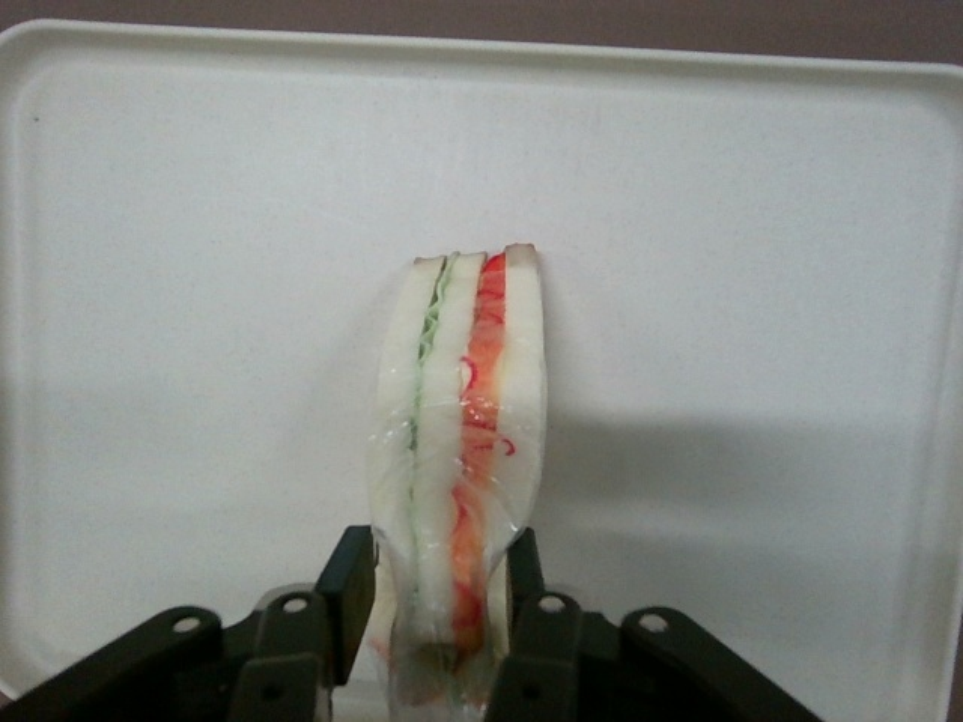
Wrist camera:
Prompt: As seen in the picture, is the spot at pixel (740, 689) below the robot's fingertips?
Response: Yes.

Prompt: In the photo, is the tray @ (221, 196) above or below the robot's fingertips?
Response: Above.

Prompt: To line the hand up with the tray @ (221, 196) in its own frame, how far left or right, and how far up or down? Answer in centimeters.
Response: 8.9 cm left and 10.7 cm up.

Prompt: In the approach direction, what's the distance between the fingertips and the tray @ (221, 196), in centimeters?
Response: 7.9 cm.

